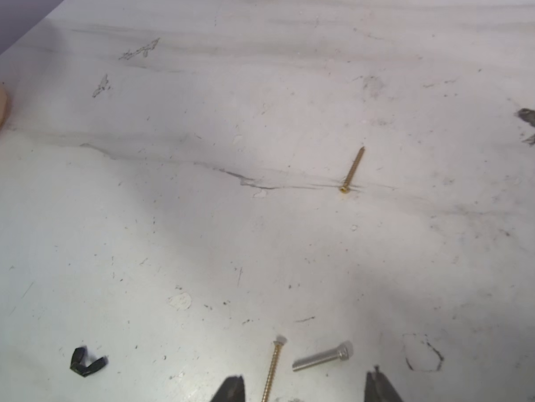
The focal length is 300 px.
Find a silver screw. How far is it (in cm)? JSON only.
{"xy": [340, 352], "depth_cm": 18.2}
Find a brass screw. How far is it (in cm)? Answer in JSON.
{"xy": [346, 186], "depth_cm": 21.9}
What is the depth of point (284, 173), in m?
0.24
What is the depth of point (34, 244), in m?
0.26
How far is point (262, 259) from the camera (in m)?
0.22
